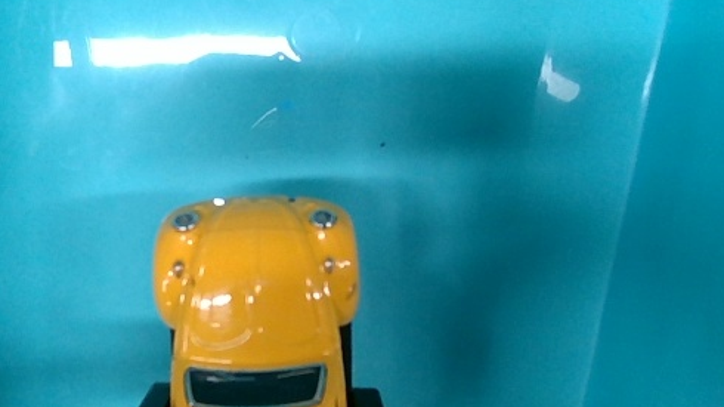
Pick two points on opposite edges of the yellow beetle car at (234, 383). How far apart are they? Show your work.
Physical span: about 4.0 cm
Edge pixels: (172, 383), (349, 383)
Span in the image = 349 - 172 = 177 px
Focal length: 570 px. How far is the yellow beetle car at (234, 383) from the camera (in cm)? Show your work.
Depth = focal length * physical span / span in the image = 570 * 4.0 / 177 = 12.9 cm
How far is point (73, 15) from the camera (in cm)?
17.7
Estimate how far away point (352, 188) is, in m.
0.191
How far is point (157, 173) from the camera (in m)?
0.189
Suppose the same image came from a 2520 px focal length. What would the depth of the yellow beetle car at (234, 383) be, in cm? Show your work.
Depth = focal length * physical span / span in the image = 2520 * 4.0 / 177 = 56.9 cm
